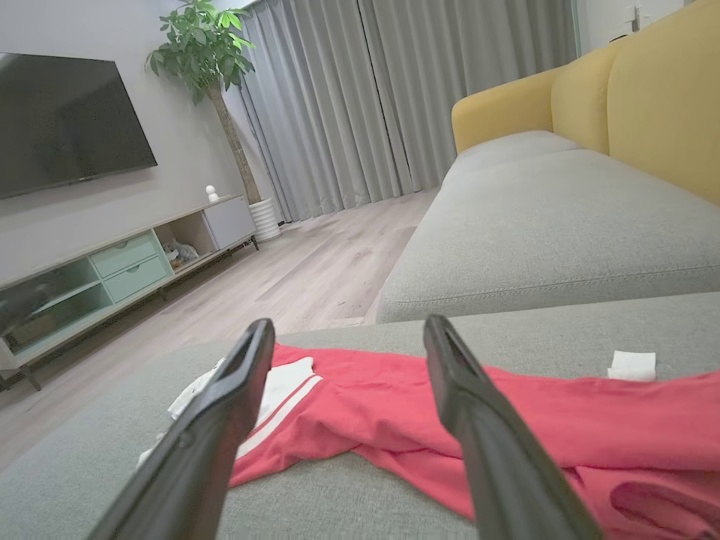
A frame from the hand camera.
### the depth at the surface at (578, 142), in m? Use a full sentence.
The surface at (578, 142) is at a depth of 1.666 meters.

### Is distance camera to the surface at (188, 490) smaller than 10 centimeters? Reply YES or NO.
YES

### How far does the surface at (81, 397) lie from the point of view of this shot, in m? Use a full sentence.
From where the picture was taken, the surface at (81, 397) is about 1.376 meters away.

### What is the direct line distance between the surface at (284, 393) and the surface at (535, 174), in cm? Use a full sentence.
The surface at (284, 393) and the surface at (535, 174) are 101.5 centimeters apart.

